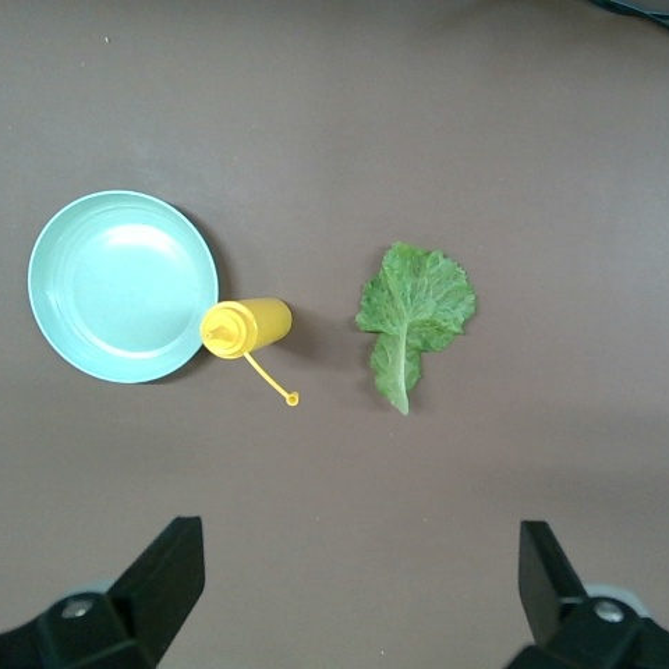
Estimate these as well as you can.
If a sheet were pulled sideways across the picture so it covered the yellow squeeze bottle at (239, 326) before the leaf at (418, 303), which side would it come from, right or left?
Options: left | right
left
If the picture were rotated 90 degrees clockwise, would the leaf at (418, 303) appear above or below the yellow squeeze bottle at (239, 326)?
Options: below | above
below
